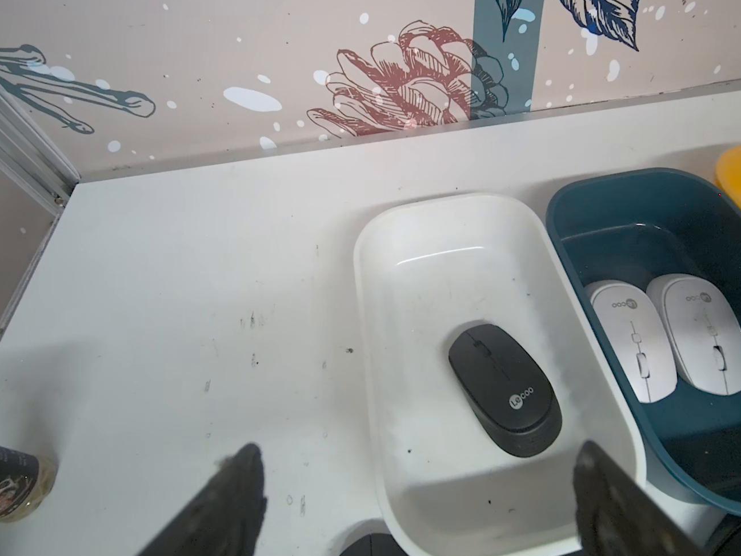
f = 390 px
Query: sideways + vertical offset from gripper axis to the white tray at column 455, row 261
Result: Right: 4 cm, down: 10 cm
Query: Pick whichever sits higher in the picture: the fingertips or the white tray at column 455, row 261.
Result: The white tray at column 455, row 261
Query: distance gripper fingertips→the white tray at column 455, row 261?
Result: 29 cm
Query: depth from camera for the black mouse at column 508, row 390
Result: 28 cm
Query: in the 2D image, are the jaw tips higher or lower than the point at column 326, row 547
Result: Higher
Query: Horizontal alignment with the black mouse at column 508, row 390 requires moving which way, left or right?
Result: Right
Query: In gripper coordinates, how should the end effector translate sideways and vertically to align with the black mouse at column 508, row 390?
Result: Right: 7 cm, down: 13 cm
